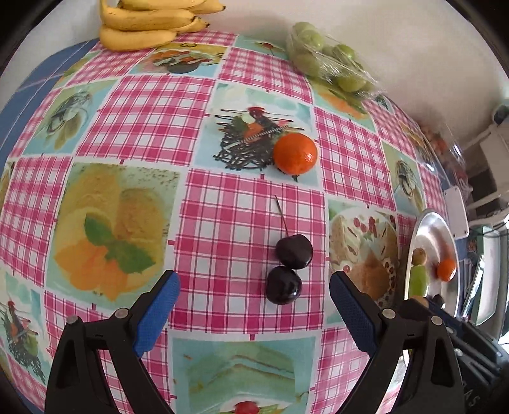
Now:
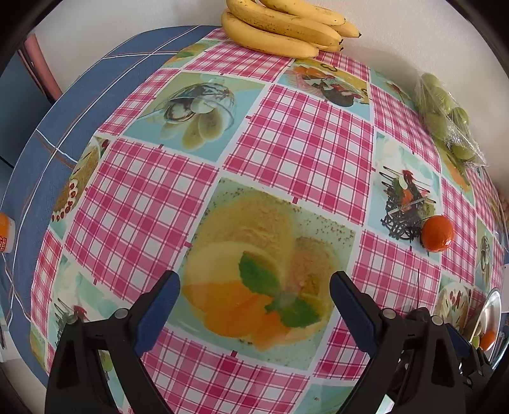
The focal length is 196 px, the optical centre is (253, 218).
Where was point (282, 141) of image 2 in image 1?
[119, 120]
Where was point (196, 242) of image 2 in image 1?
[59, 217]
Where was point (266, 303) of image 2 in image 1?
[105, 253]
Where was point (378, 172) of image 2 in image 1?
[212, 116]
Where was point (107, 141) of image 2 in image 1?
[13, 163]
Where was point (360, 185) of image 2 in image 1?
[187, 132]
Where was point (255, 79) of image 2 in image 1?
[112, 77]
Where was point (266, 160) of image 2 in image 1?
[105, 138]
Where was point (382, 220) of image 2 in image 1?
[216, 155]
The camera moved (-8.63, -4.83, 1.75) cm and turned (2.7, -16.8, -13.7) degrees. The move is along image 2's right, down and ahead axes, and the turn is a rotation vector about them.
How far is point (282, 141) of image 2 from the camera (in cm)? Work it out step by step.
Same point in image 1: (119, 120)
Lens distortion: too large to triangulate
Estimated depth ~ 15.9 cm
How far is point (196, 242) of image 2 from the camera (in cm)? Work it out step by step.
Same point in image 1: (59, 217)
Lens distortion: too large to triangulate
Estimated depth ~ 13.2 cm
